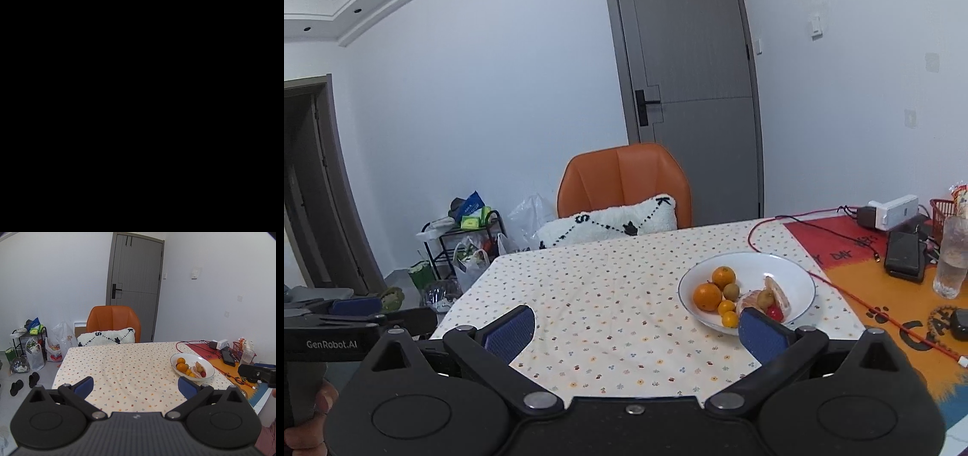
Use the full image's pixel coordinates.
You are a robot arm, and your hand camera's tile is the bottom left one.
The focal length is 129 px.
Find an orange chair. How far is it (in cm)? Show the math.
Position in the image: (113, 321)
Opposite edges: (88, 315), (141, 326)
Span in pixels = sqrt((141 - 88)^2 + (326 - 315)^2) = 54 px
True span: about 45.3 cm
Distance = focal length * true span / span in pixels = 129 * 45.3 / 54 = 108.2 cm
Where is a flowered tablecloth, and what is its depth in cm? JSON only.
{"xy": [124, 370], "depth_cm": 49.9}
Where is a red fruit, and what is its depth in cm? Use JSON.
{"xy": [203, 374], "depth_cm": 47.1}
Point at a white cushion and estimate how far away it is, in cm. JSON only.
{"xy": [106, 339], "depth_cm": 95.7}
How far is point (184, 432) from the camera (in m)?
0.045
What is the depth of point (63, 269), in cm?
141.2
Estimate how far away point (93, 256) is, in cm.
147.5
